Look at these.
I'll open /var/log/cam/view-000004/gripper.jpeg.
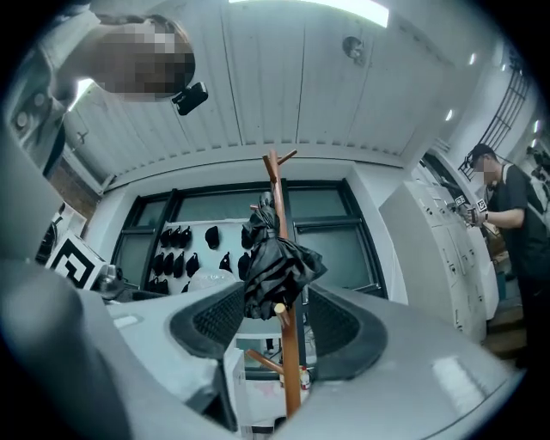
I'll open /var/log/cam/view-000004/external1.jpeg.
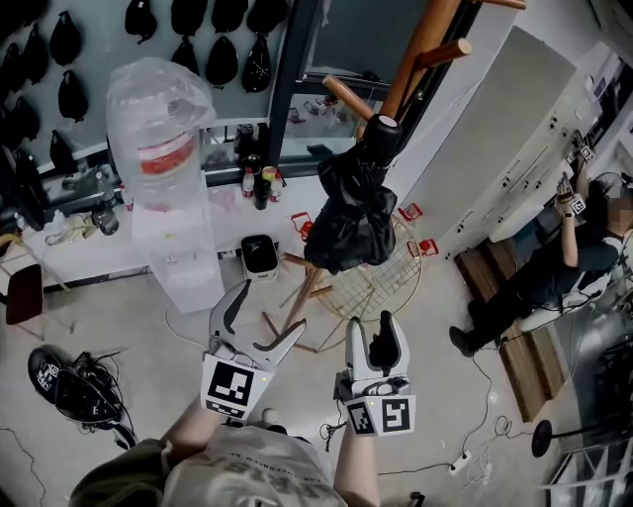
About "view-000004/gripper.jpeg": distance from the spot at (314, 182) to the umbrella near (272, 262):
180 centimetres
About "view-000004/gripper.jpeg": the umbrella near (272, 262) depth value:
21 centimetres
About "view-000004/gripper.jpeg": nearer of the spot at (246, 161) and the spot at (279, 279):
The spot at (279, 279)
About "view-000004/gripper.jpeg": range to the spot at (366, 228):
133 centimetres
